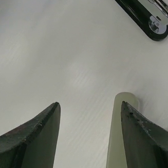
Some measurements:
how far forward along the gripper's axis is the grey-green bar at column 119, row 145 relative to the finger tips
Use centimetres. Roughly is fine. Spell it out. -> One centimetre.
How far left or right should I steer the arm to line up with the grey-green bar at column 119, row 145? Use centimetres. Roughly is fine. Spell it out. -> Right by three centimetres.
